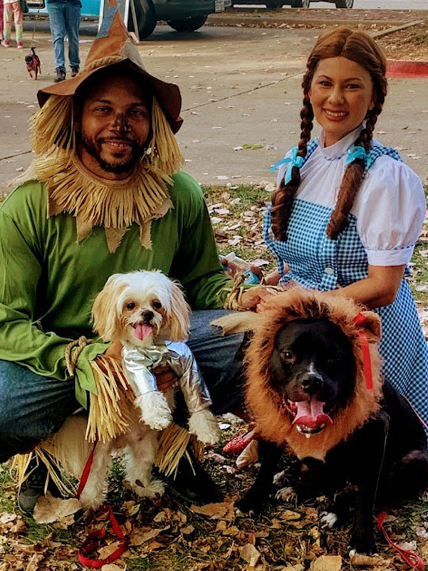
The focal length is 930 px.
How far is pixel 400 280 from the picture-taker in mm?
3370

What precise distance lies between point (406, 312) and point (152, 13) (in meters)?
15.4

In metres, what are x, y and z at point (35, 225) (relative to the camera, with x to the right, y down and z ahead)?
(-0.64, -0.22, 3.38)

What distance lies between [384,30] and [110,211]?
16105 mm

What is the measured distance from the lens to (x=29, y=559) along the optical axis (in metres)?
3.40

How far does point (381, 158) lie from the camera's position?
336 cm

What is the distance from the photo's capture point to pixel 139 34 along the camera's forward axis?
18078mm

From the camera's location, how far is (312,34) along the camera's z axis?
62.5 feet

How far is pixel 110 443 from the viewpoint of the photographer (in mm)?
3413

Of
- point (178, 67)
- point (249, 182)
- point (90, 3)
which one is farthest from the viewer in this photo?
point (90, 3)

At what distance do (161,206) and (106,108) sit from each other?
42 centimetres

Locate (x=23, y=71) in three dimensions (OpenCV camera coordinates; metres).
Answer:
(-2.99, -3.36, 14.80)

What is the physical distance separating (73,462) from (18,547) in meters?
0.40

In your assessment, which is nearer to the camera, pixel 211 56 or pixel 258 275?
pixel 258 275

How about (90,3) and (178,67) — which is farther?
(90,3)

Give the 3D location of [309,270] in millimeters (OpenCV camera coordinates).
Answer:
(367, -56, 3570)

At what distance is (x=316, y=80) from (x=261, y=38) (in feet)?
53.2

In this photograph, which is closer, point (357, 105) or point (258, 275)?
point (357, 105)

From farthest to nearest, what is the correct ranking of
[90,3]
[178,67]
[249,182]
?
1. [90,3]
2. [178,67]
3. [249,182]

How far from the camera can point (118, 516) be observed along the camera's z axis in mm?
3674

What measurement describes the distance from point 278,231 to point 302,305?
0.59m

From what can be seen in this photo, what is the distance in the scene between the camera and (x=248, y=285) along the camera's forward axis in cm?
366

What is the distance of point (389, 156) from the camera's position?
339cm
